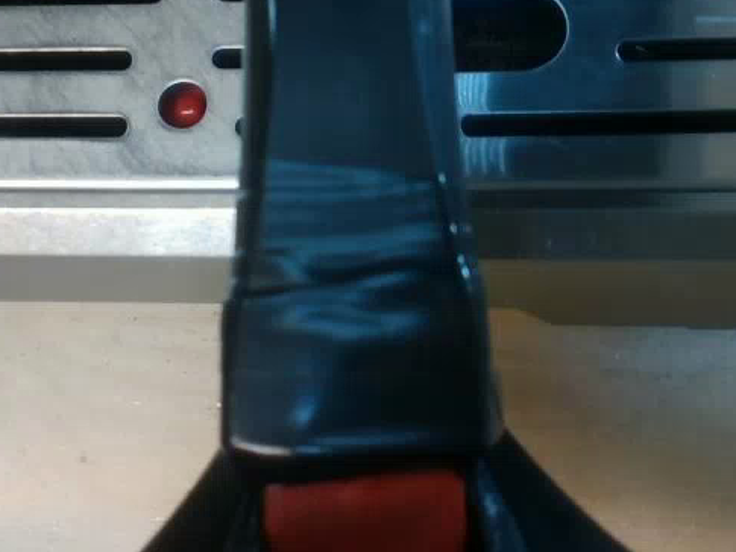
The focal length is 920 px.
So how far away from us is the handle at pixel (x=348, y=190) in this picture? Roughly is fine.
Approximately 9 cm.

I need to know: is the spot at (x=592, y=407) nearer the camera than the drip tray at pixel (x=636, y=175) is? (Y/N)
N

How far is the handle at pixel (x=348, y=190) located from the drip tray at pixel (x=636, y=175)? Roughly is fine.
roughly 11 cm

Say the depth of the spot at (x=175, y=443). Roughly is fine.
The spot at (x=175, y=443) sits about 25 cm away.

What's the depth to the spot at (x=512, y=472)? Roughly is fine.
About 9 cm from the camera.

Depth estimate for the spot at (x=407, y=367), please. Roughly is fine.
Somewhere near 9 cm.

